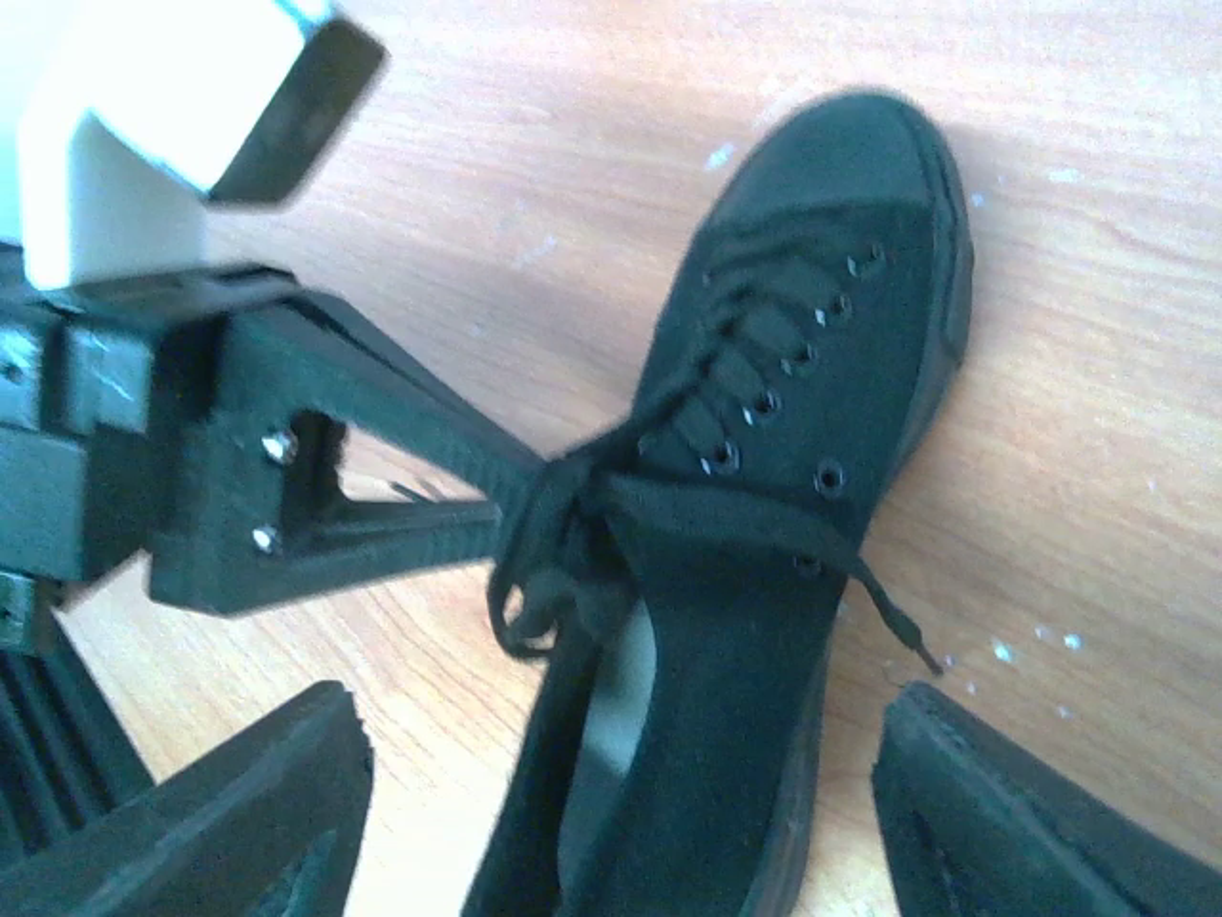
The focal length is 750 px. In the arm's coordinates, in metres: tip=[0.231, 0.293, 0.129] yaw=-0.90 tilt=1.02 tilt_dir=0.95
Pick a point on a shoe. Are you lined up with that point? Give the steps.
Shoe: pixel (680, 554)
Going straight down, the gripper lands at: (779, 787)
Offset right in the picture ~ -0.012 m
Offset up in the picture ~ 0.048 m
Picture right, in the arm's axes = (cos(yaw), sin(yaw)) = (cos(-0.90), sin(-0.90)) = (0.622, -0.783)
Picture up, in the arm's axes = (-sin(yaw), cos(yaw)) = (0.783, 0.622)
Move = offset right * picture right + offset up * picture up = -0.012 * (0.622, -0.783) + 0.048 * (0.783, 0.622) = (0.030, 0.039) m
Target = tip + move = (0.231, 0.293) + (0.030, 0.039) = (0.261, 0.332) m
Length of the move = sqrt(0.030**2 + 0.039**2) = 0.049 m
Lined up (within 0.02 m)? 0.049 >= 0.02, so no
